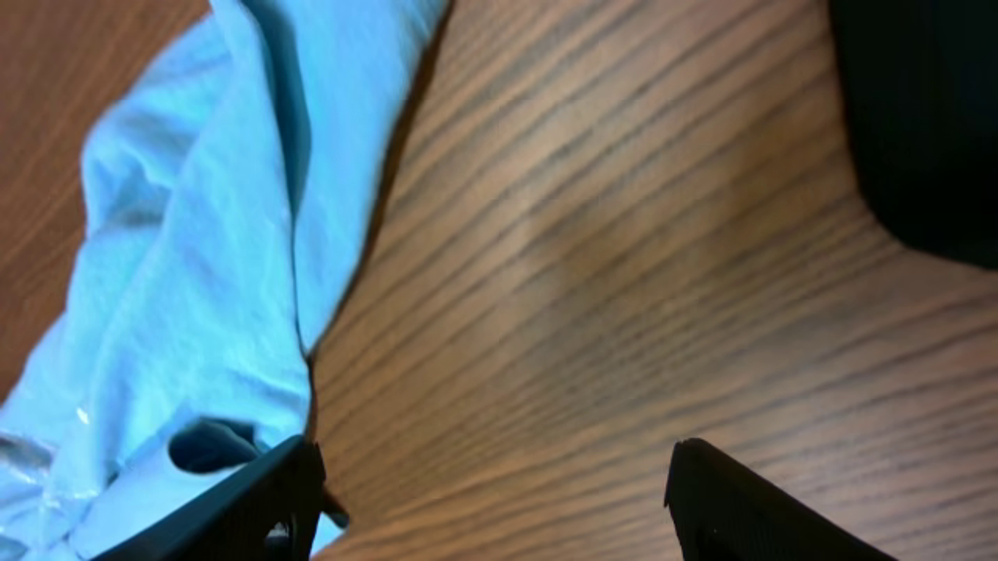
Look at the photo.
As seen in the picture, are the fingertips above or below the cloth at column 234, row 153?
Below

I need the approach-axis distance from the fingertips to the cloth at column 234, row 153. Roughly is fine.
12 centimetres

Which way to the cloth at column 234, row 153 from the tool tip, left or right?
Left

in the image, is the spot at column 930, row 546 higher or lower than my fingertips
Lower

